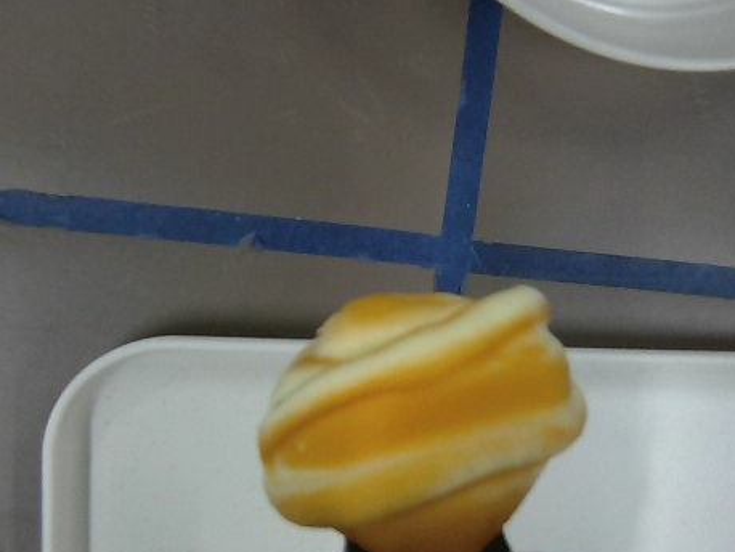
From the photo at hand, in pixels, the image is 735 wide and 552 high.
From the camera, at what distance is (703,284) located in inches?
9.36

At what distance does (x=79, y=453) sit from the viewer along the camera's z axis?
215 mm

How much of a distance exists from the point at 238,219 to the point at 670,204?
0.13 metres

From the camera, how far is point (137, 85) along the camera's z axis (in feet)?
0.67

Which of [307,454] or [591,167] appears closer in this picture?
[307,454]

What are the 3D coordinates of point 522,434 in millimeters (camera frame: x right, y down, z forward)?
(26, 27, 129)

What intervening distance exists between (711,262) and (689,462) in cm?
6.6

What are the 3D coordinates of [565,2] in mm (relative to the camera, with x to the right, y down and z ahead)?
(55, -75, 204)

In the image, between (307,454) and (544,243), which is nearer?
(307,454)

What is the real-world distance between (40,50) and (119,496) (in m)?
0.13

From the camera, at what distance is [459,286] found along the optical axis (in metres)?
0.23

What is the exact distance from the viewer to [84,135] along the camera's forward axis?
0.20 metres

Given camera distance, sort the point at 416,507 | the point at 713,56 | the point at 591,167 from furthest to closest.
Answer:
the point at 591,167 > the point at 713,56 > the point at 416,507

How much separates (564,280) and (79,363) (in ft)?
0.48

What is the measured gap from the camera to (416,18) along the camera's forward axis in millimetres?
212

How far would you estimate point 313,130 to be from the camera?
214 mm

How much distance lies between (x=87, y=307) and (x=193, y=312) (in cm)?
3.0

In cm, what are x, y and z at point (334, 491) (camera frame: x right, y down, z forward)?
(-0.5, 3.5, 12.2)

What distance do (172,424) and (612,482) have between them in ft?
0.46

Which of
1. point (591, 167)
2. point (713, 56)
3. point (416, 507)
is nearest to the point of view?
point (416, 507)

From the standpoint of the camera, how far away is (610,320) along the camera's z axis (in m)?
0.24

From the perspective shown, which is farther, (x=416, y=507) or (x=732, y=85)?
(x=732, y=85)

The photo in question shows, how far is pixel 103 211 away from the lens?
209mm
